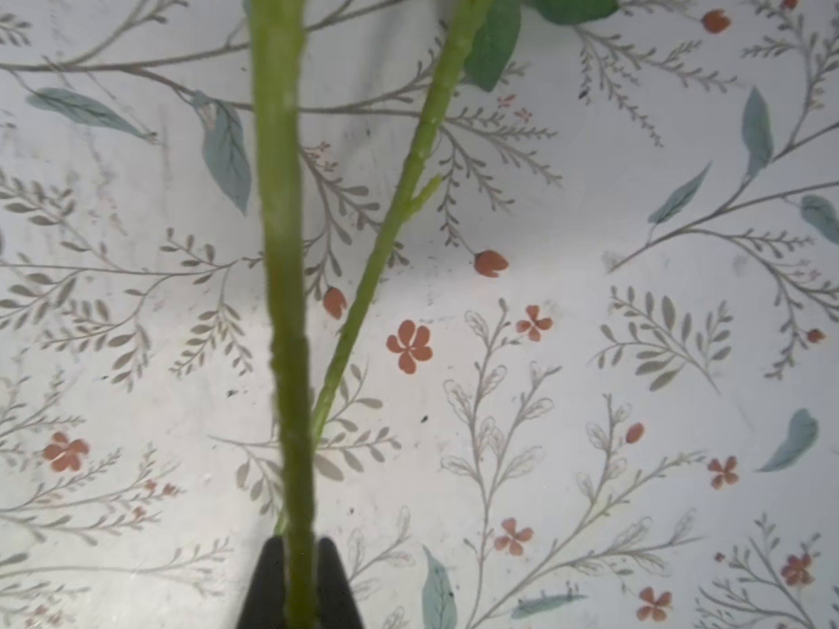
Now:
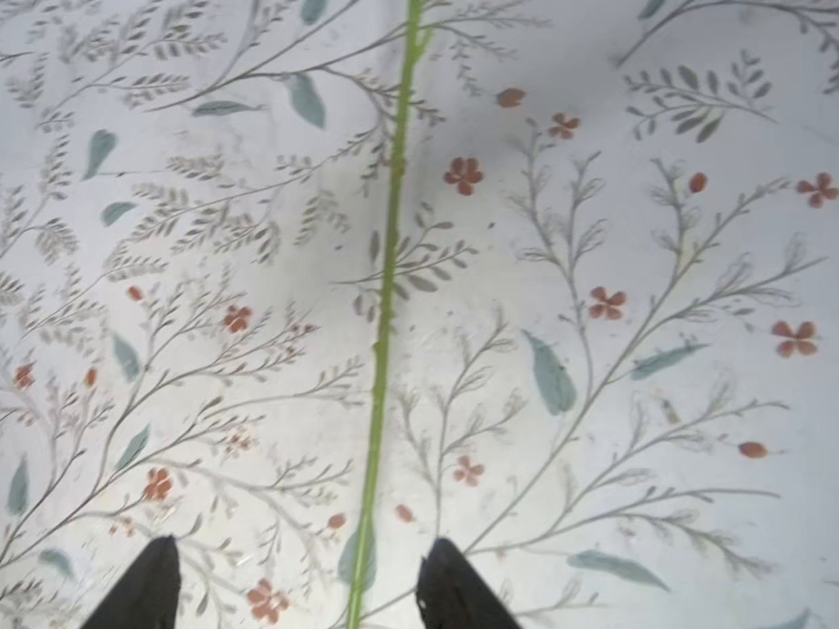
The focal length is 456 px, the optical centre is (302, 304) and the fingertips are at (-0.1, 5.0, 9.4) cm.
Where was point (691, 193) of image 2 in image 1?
[625, 442]
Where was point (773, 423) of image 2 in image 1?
out of view
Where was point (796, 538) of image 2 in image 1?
out of view
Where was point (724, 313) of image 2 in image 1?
[609, 570]
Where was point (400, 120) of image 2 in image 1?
[352, 240]
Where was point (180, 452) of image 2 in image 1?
out of view
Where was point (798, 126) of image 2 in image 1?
[733, 403]
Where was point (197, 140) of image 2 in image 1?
[34, 150]
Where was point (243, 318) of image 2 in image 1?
[75, 455]
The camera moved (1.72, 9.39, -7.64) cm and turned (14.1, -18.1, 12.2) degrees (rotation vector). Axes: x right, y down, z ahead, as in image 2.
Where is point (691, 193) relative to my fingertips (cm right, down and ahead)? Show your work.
Match in image 1: (625, 442)
Lens distortion: small
Corrected for the turn = (625, 442) rotated by (-14.1, 18.1, -12.2) degrees = (1041, 531)
Disparity in x = 1041 - 691 = 350 px
Pixels from centre = 1041 - 302 = 739 px
Depth = (focal length * move right - pixels from centre * move ahead) / disparity = (456 * 1.72 - 739 * (-7.64)) / 350 = (784.32 - (-5645.96)) / 350 = 6430.28 / 350 = 18.4 cm
Right of the camera ≈ 15.8 cm
Down from the camera ≈ -4.2 cm
From the fingertips = (right, down, depth) - fingertips = (15.8, -4.2, 18.4) - (-0.1, 5.0, 9.4) = (15.9, -9.2, 9.0) cm
If I closed now, would that point be between the fingertips? no
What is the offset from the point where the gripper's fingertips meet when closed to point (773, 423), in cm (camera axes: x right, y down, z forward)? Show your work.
Match in image 1: out of view, so can't triangulate
Depth ≈ 16.9 cm
Right of the camera ≈ 17.6 cm
Down from the camera ≈ 4.1 cm
From the fingertips = (right, down, depth) - fingertips = (17.6, 4.1, 16.9) - (-0.1, 5.0, 9.4) = (17.7, -0.9, 7.5) cm
If I closed now, would that point be between the fingertips? no
